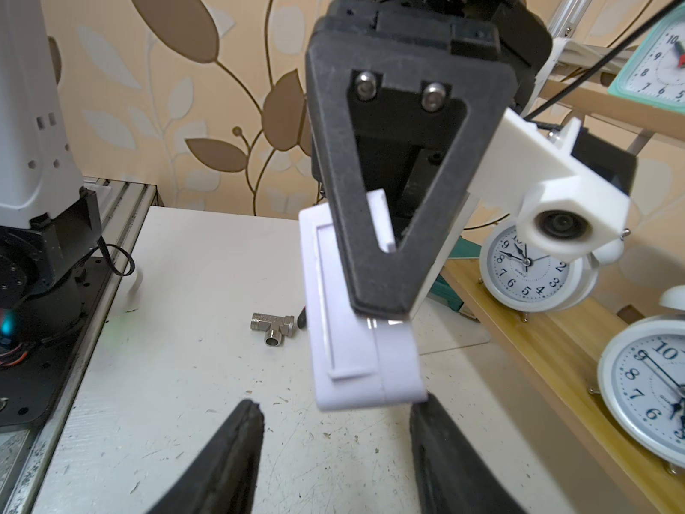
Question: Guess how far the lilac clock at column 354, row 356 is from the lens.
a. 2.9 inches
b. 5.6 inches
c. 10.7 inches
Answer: a

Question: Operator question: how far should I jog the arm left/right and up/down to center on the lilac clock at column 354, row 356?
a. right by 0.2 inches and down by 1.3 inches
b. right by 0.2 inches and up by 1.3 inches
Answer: b

